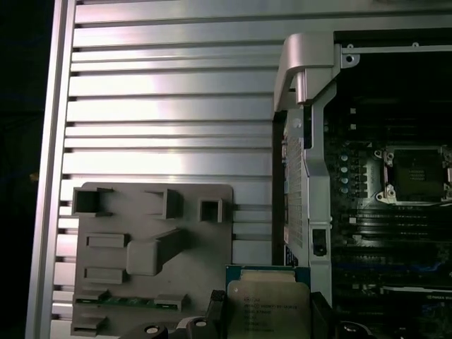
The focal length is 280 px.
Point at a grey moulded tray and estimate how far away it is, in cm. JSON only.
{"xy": [154, 245], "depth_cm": 24.2}
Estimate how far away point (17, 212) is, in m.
1.312
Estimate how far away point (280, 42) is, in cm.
40.2
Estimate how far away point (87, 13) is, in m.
0.437
